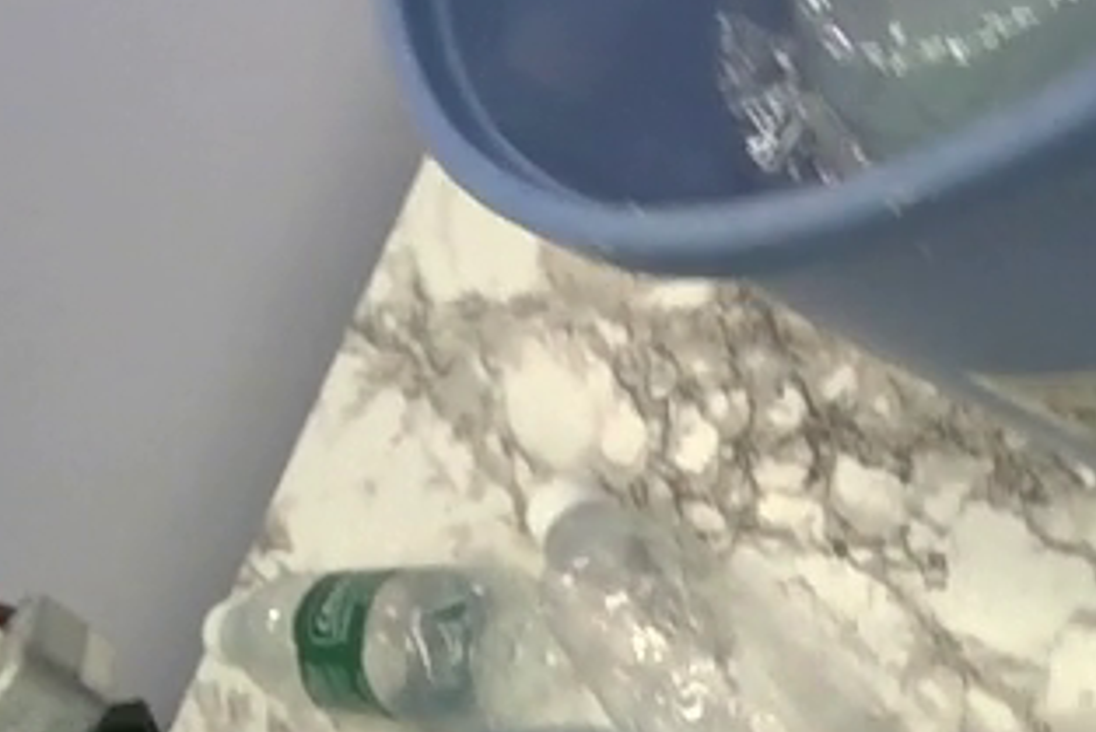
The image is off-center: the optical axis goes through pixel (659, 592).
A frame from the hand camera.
> Give three numbers, x, y, z, in meters: the position of the labelled bottle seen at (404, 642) relative to the camera, with axes x forward, y right, z up.
(0.585, -0.098, -0.019)
